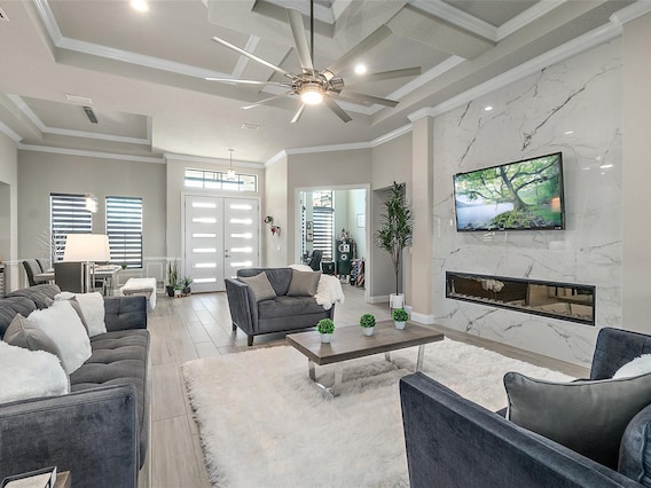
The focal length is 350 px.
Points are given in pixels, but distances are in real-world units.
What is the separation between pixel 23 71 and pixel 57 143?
371 centimetres

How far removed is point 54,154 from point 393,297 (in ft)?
24.6

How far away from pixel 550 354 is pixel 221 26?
4.68 meters

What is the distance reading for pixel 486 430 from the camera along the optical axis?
0.95m

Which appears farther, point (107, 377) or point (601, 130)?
point (601, 130)

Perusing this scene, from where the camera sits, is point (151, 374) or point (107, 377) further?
point (151, 374)

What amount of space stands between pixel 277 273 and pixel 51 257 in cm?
564

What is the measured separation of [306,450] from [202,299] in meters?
5.87

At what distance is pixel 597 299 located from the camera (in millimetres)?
3285

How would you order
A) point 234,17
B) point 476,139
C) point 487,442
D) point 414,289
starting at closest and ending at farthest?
point 487,442 < point 234,17 < point 476,139 < point 414,289

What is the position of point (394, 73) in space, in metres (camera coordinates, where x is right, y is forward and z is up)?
(0.57, 2.86, 1.41)

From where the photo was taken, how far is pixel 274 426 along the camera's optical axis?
2267 mm

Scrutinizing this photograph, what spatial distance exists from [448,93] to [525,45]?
3.76ft

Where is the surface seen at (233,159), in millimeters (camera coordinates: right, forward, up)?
(-2192, 8280, 2006)

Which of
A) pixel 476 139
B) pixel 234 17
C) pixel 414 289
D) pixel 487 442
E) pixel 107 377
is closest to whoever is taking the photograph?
pixel 487 442

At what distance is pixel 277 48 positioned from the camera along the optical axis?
3.64m

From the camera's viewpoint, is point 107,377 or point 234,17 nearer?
point 107,377

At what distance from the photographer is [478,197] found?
4.37 m

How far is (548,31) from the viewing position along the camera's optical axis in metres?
3.21

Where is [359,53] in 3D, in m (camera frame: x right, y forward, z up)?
(0.26, 2.63, 1.45)

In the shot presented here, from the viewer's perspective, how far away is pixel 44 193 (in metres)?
7.23

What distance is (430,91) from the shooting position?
4.53m

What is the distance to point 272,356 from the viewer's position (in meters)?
3.58
